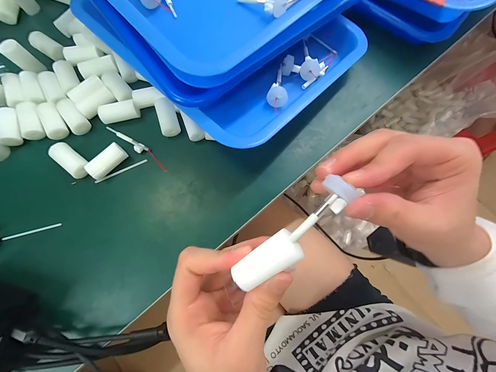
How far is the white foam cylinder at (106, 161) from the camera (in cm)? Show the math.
Endpoints: (89, 175), (121, 147)
Actual size ≈ 4.6 cm
Size in the image = √((121 − 89)² + (175 − 147)²) = 43 px
Focal length ≈ 230 px
Depth = focal length × actual size ÷ size in the image = 230 × 4.6 ÷ 43 = 24.6 cm
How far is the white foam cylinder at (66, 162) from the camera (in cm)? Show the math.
Endpoints: (52, 145), (87, 175)
Actual size ≈ 5.0 cm
Size in the image = √((87 − 52)² + (175 − 145)²) = 46 px
Depth = focal length × actual size ÷ size in the image = 230 × 5.0 ÷ 46 = 25.0 cm
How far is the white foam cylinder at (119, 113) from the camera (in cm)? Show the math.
Endpoints: (98, 117), (137, 107)
Actual size ≈ 4.6 cm
Size in the image = √((137 − 98)² + (117 − 107)²) = 40 px
Depth = focal length × actual size ÷ size in the image = 230 × 4.6 ÷ 40 = 26.4 cm
